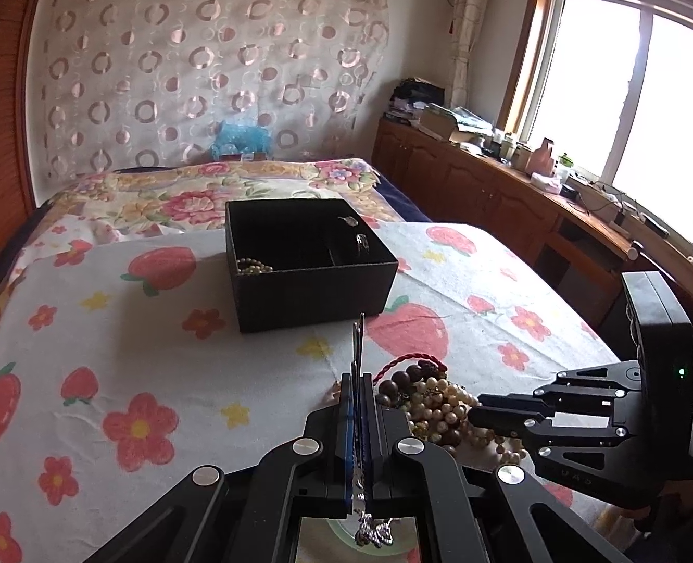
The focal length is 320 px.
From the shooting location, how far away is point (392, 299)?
307mm

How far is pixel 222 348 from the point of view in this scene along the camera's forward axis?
0.22 meters

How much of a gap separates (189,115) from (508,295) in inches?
78.90

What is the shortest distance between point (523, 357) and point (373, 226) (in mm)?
254

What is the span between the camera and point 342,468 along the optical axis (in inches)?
2.74

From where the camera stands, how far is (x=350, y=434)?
8.3 centimetres

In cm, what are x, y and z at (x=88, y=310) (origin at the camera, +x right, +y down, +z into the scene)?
(-23.2, 2.1, 21.8)

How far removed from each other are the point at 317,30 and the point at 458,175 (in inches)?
50.77

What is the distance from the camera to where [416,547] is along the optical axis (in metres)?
0.13

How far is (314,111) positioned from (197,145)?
0.79 metres

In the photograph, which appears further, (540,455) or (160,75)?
(160,75)

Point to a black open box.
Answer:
(305,262)

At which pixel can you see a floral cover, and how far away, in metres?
[175,194], 1.048 metres

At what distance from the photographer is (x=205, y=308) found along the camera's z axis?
0.25 meters

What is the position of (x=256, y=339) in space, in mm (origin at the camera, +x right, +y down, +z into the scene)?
(-69, 44, 236)

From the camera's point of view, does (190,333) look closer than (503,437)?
No

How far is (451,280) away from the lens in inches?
14.01

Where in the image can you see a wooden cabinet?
(488, 184)

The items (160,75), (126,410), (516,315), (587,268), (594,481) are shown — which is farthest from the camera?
(160,75)

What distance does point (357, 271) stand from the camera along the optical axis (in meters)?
0.24
